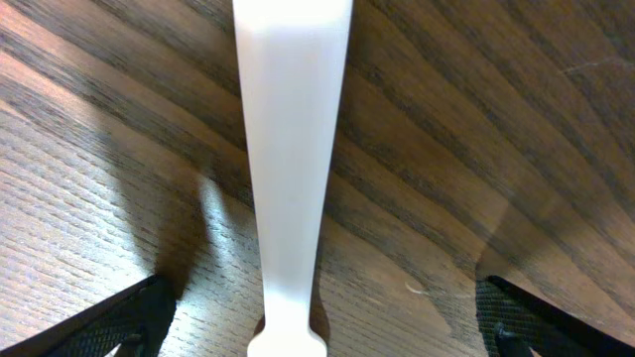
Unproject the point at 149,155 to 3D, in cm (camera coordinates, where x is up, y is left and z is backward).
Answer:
(0.6, 4.2, -7.9)

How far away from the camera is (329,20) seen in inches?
2.57

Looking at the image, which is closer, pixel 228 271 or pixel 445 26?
pixel 445 26

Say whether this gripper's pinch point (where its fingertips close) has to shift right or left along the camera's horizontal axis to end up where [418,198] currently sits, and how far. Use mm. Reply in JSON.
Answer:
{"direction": "right", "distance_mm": 28}

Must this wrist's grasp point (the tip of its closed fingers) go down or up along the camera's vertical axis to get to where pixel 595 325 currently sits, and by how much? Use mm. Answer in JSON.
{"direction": "down", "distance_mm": 19}

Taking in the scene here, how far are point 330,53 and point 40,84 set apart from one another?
6.5cm

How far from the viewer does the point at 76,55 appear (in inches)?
2.71

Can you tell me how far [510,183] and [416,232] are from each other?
0.029 meters

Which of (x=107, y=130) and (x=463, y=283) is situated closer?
(x=107, y=130)

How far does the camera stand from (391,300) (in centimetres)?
10.5

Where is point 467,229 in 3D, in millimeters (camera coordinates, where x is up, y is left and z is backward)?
(-15, -43, -93)

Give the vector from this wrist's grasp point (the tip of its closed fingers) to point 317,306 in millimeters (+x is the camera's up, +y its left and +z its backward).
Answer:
(-8, 0, -9)

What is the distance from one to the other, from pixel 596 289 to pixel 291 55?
123mm

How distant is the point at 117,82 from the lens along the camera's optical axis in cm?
7.2

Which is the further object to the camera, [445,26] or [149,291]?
[149,291]

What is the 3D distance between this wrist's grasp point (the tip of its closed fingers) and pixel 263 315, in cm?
2.3

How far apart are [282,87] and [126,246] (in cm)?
6.4

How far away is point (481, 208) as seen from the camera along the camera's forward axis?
90 millimetres

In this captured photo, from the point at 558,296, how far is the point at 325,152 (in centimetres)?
9.5

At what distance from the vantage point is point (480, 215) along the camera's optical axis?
0.299 ft

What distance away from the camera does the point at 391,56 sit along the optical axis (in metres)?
0.072

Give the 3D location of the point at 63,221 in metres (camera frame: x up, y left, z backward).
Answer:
(-0.012, 0.070, -0.086)

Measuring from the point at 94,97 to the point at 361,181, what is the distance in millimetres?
66

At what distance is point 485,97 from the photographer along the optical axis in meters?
0.077

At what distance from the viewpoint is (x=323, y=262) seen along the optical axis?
0.096 metres
